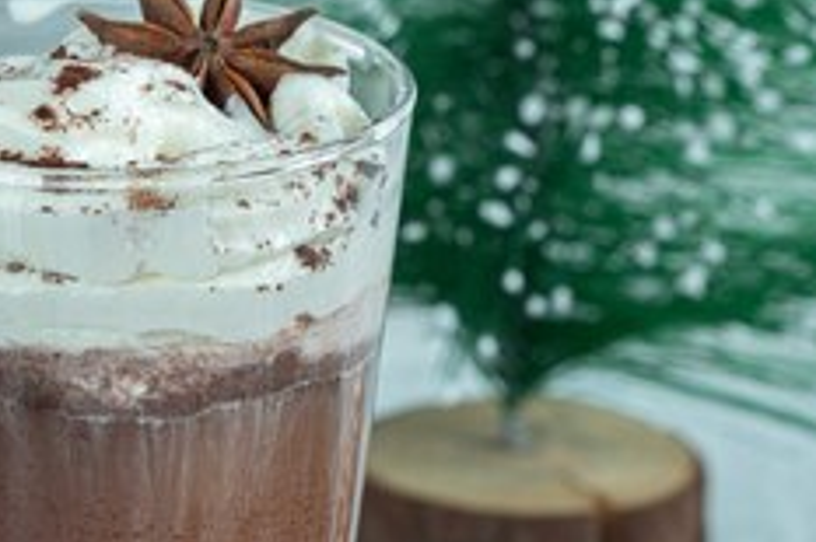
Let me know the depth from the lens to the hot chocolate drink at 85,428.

The depth is 641 millimetres.

